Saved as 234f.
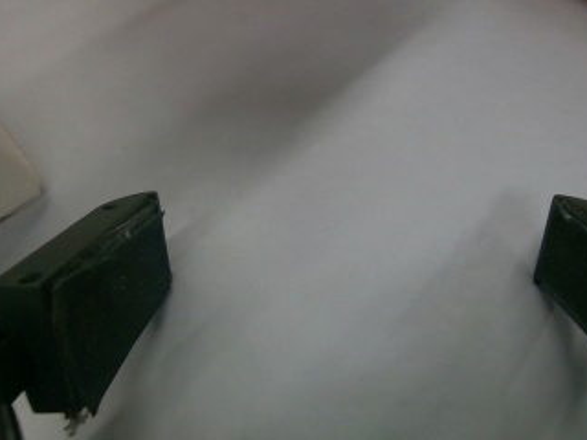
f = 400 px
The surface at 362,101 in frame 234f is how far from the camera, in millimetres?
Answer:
About 121 millimetres
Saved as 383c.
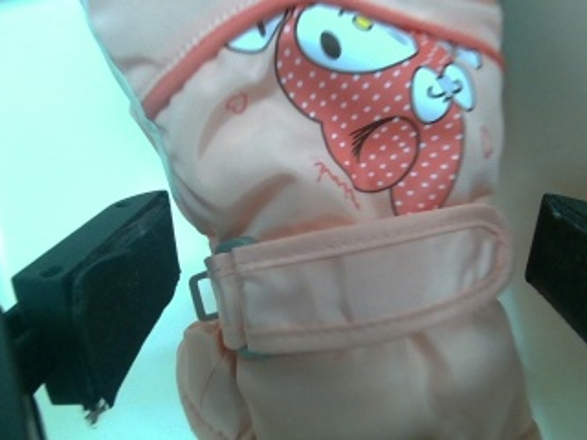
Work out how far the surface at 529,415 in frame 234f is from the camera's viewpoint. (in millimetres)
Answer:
About 85 millimetres
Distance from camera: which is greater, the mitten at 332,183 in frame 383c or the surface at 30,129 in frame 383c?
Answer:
The surface at 30,129 in frame 383c
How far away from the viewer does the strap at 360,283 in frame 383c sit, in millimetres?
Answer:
About 65 millimetres
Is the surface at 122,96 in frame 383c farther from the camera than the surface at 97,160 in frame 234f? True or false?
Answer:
True
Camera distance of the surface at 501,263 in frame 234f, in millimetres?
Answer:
About 99 millimetres
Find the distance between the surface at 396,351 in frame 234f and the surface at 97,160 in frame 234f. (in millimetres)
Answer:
About 95 millimetres
